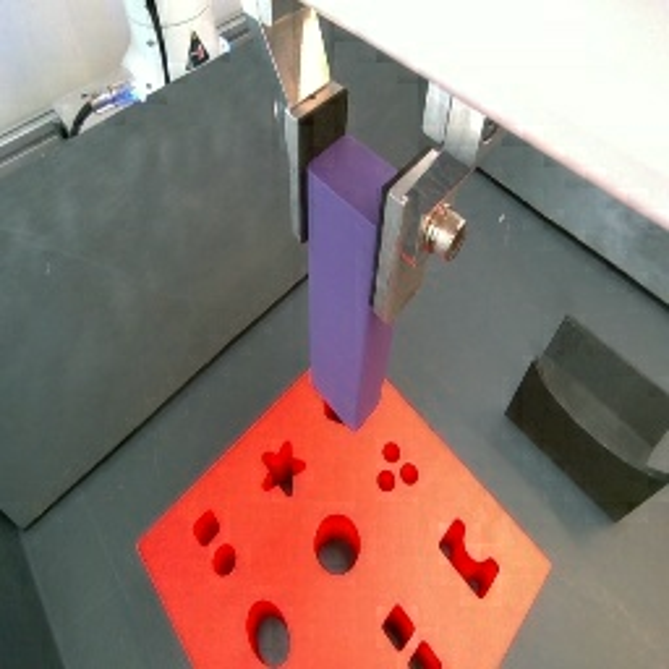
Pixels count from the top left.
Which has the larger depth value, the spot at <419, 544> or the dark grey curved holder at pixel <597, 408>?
dark grey curved holder at pixel <597, 408>
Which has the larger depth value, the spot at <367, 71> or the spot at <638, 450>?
spot at <367, 71>
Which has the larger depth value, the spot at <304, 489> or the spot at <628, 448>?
spot at <628, 448>
